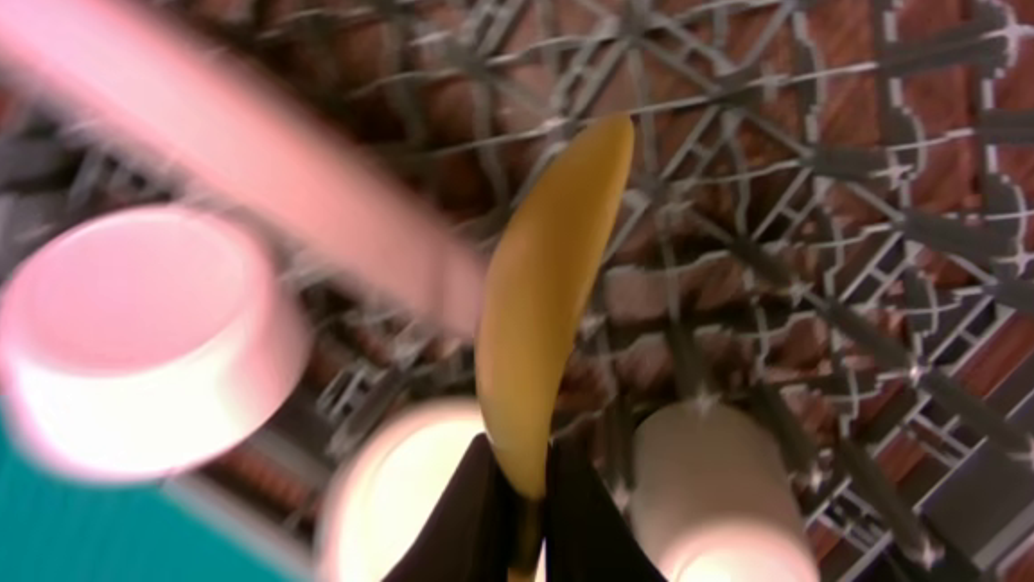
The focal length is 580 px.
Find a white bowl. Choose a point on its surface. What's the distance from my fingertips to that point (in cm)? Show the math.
Where the fingertips would meet: at (522, 470), depth ~ 9.5 cm
White bowl: at (148, 338), depth ~ 21.6 cm
Ahead = object depth - fingertip depth = 21.6 - 9.5 = 12.1 cm
Right of the fingertips ~ -14.0 cm
Down from the fingertips ~ -0.4 cm
Distance = sqrt(ahead**2 + right**2 + down**2) = sqrt(12.1**2 + (-14.0)**2 + (-0.4)**2) = 18.5 cm
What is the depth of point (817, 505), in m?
0.308
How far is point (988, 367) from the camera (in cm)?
28.3
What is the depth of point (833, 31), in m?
0.264
